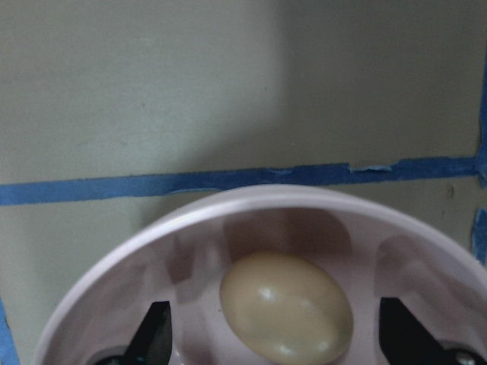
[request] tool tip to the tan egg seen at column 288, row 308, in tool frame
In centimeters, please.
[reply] right by 0.4, up by 1.3, back by 2.4
